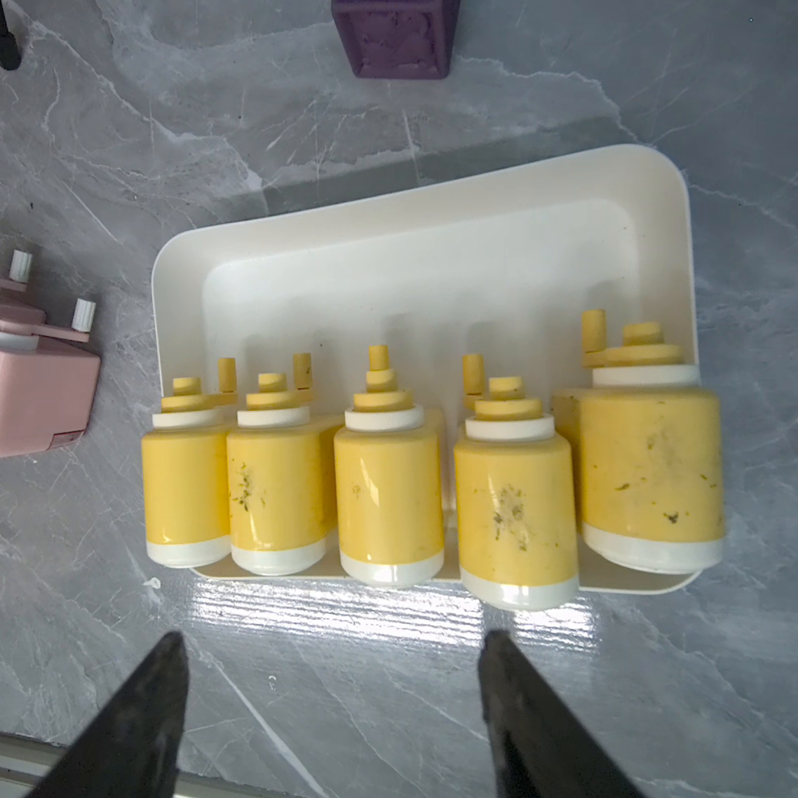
How far is the purple cube in front of your fingers, counting only the gripper's forward direction? Roughly is fine. Say it as you would aloud.
Twenty-two centimetres.
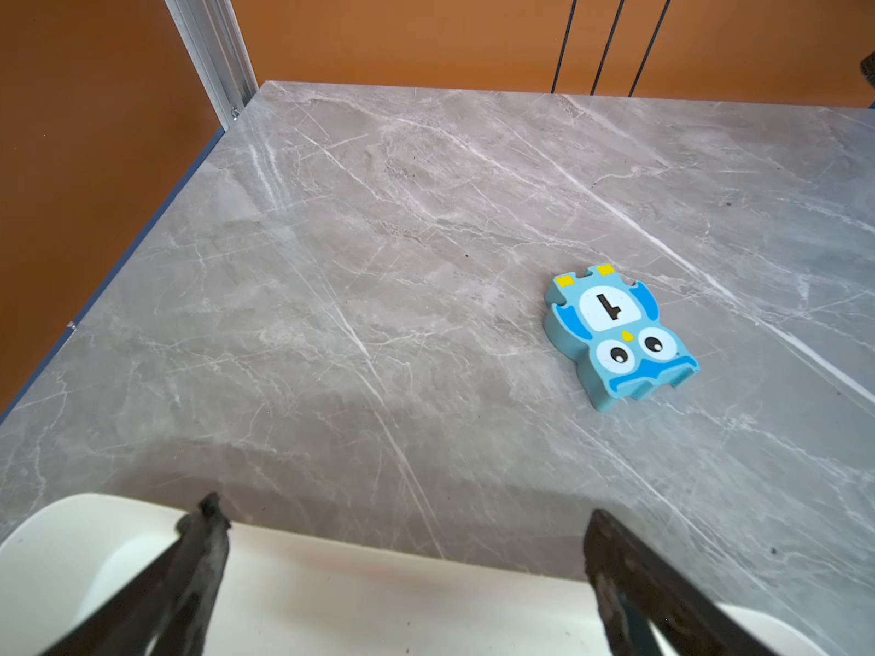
How far is the blue owl block in front of your fingers, counting only the gripper's forward direction? Roughly is fine. Say it as you would aloud.
Ten centimetres.
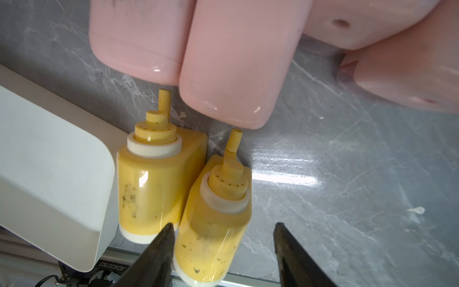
How far is the white storage box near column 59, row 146 in front of your fingers, counting only the gripper's forward direction? Roughly is fine. Say it as you would aloud.
Twelve centimetres.
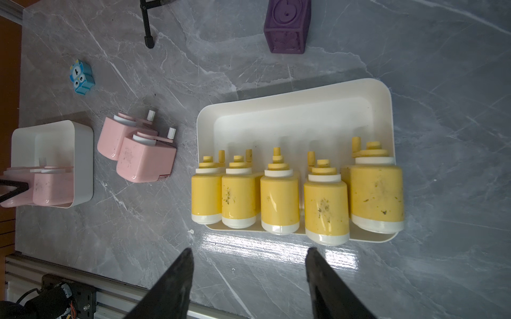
How far is the purple cube in front of your fingers, counting only the gripper's forward direction? Roughly is fine. Say it as you would aloud.
Twenty-three centimetres.
